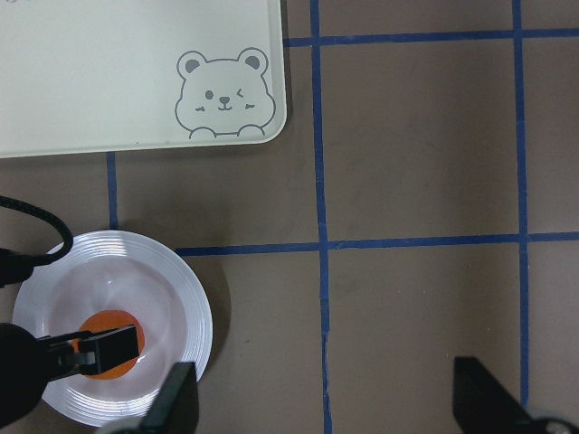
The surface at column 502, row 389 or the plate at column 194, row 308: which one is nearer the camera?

the surface at column 502, row 389

